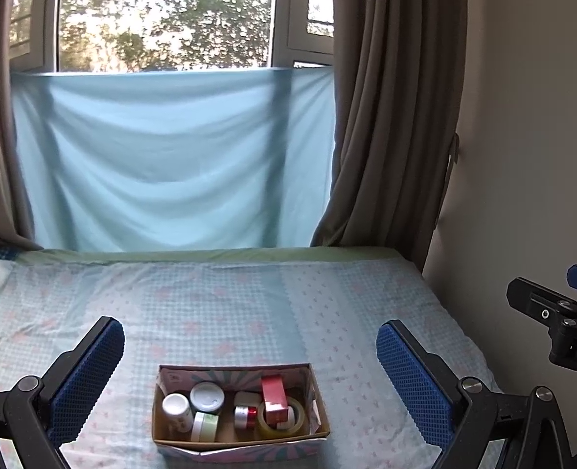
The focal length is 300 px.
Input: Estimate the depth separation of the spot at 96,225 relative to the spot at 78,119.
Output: 8.9 in
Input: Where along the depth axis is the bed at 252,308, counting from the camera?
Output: 31.9 in
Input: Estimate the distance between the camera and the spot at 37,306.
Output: 25.5 in
